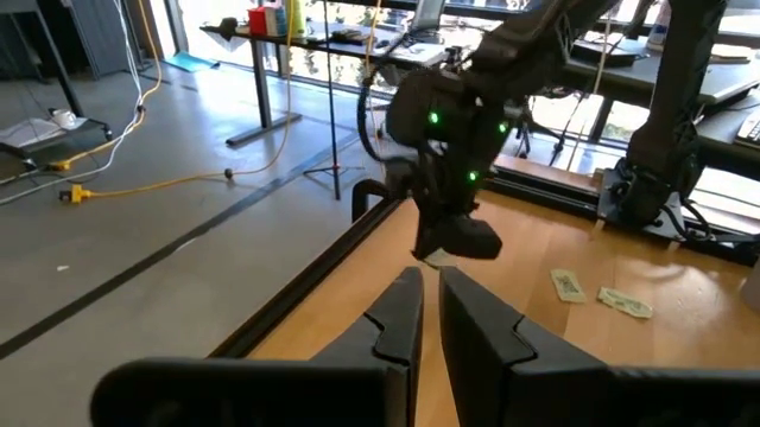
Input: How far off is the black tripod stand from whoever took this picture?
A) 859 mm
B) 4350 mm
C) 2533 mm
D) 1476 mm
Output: C
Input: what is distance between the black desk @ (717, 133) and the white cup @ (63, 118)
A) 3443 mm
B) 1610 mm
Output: A
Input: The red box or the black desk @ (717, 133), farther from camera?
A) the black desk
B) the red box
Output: B
